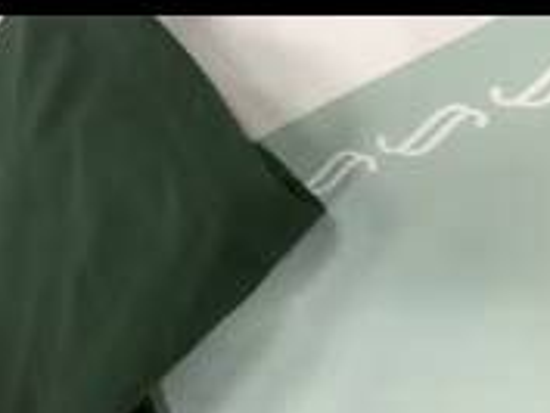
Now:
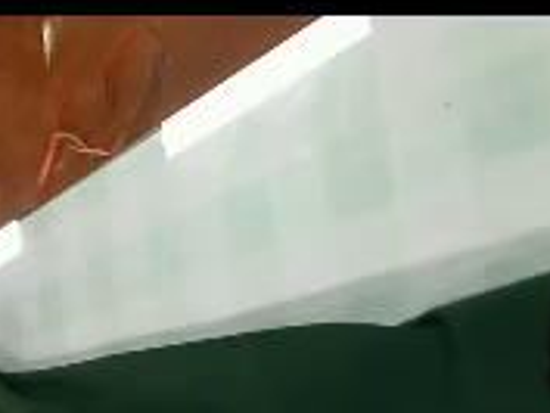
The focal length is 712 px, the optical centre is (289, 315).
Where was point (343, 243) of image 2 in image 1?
out of view
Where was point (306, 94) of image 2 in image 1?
out of view
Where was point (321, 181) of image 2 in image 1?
out of view
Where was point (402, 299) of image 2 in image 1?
out of view
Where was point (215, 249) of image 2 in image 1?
out of view
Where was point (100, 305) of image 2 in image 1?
out of view
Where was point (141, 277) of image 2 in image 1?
out of view
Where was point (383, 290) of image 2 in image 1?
out of view
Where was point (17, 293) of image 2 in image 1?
out of view
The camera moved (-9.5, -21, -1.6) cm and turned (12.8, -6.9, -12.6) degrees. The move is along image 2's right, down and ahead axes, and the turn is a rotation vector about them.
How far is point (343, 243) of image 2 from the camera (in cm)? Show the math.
Match in image 1: out of view, so can't triangulate
Depth by eye ≈ 33.7 cm
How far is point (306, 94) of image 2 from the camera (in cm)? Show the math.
Match in image 1: out of view, so can't triangulate
Depth by eye ≈ 35.2 cm
